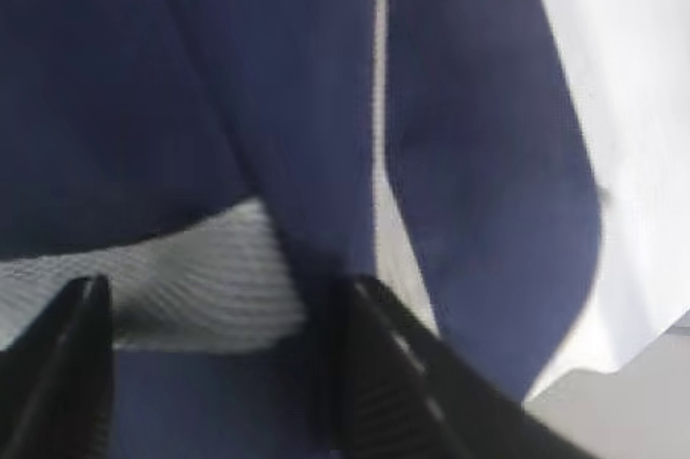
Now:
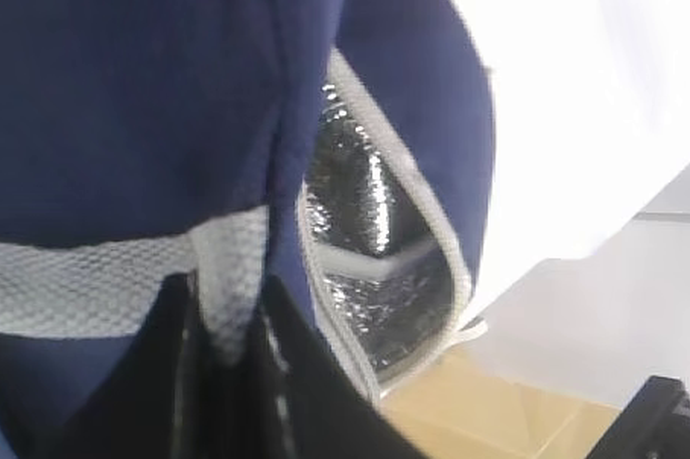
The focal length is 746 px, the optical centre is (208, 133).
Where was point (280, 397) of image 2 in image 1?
on the gripper
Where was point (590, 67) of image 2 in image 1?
[618, 176]
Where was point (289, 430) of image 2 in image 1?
on the gripper
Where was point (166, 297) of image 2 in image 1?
on the gripper
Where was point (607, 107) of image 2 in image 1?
[636, 217]
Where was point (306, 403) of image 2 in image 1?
on the gripper
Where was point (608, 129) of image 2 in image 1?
[638, 240]
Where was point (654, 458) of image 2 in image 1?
out of view
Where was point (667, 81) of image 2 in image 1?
out of view
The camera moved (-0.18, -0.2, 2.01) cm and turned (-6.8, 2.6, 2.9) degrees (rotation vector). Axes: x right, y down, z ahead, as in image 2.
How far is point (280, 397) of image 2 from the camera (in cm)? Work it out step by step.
In image 1: it moves with the camera, so can't triangulate
Depth by eye: about 8.2 cm
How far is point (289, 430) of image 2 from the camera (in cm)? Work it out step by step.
In image 1: it moves with the camera, so can't triangulate
Depth by eye: about 7.5 cm
